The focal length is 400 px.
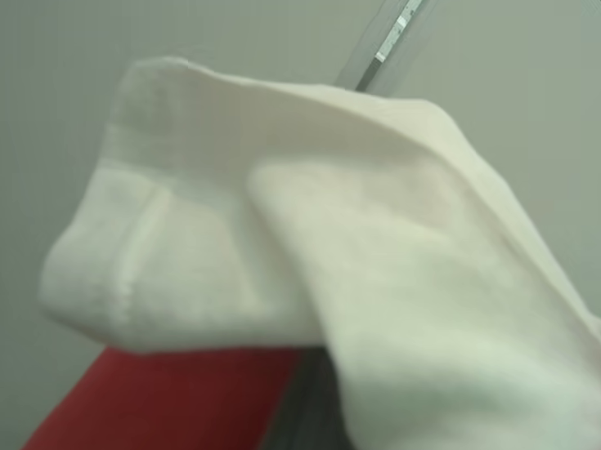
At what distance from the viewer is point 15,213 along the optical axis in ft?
1.904

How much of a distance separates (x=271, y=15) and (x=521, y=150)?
49.7 centimetres

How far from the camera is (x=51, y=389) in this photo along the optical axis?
685mm

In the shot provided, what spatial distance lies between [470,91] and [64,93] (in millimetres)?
585

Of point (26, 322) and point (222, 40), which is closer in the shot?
point (222, 40)

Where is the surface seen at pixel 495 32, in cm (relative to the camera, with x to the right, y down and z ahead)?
(31.5, -31.6, 59.3)

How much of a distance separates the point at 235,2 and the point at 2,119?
318 millimetres

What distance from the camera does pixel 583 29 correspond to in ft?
2.022

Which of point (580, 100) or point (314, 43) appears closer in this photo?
point (314, 43)

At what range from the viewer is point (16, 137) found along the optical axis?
0.547 m

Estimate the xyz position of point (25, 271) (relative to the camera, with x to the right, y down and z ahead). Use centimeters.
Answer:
(-37.1, 6.3, 61.1)

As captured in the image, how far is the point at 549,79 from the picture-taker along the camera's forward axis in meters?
0.642

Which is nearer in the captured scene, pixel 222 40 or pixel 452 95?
pixel 222 40

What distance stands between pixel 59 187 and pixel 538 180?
0.794 m

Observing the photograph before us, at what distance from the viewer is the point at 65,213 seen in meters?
0.591

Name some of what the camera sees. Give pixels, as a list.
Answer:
- clothing [338, 278]

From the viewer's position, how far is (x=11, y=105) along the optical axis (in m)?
0.531

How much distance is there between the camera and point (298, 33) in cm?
55.5
